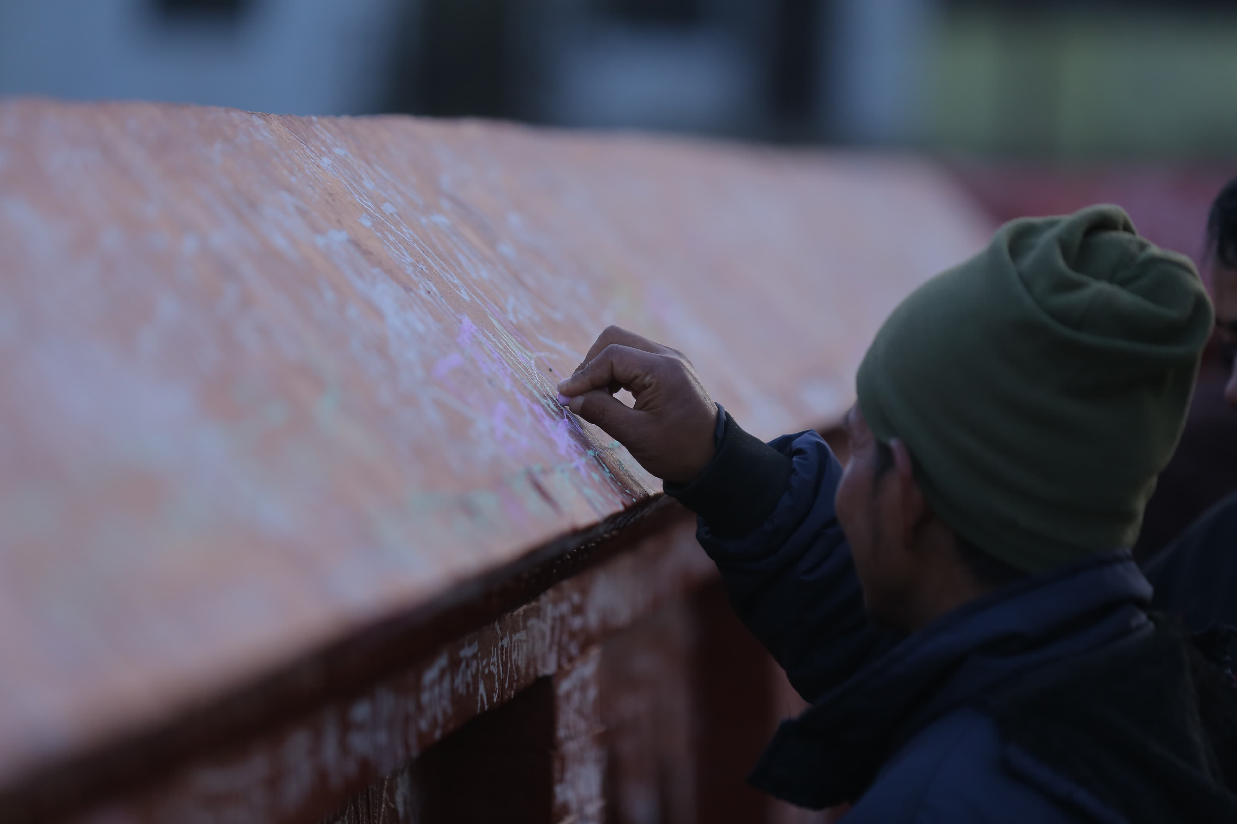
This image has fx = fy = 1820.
<question>Across, is the jacket cuff at (735, 482) bigger than 5 inches? Answer yes or no.</question>
<answer>No</answer>
<question>checking depth order, the jacket collar at (949, 672) or the jacket sleeve at (784, 552) nearer the camera?</question>
<answer>The jacket collar</answer>
